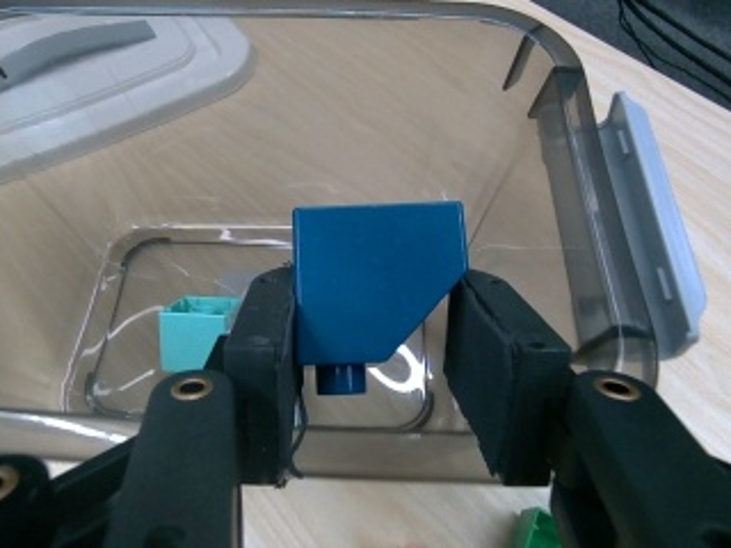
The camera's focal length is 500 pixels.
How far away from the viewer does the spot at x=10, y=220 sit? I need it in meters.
0.218 m
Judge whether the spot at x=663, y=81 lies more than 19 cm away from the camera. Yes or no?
yes
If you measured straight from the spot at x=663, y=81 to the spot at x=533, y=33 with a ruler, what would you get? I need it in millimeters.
244 mm
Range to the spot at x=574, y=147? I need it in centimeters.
15.9 cm
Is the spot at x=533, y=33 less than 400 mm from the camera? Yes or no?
yes
